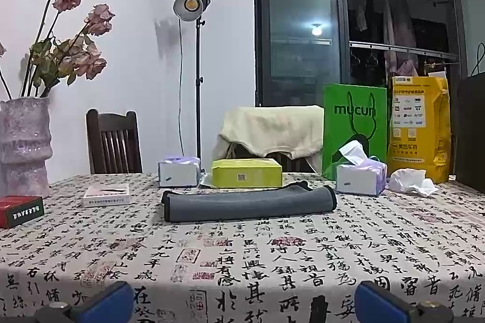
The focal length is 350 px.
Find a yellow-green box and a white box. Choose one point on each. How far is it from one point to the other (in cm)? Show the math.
Yellow-green box: pixel (229, 172), depth ≈ 82.5 cm
White box: pixel (175, 175), depth ≈ 83.8 cm
Difference across the image ≈ 13.3 cm
Depth difference = 83.8 − 82.5 = 1.3 cm
Total distance = √(difference across the image² + depth difference²) = √(13.3² + 1.3²) = 13.4 cm
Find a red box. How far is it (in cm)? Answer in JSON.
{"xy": [12, 210], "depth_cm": 49.7}
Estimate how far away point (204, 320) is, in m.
0.333
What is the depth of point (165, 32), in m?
2.019
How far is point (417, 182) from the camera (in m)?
0.736
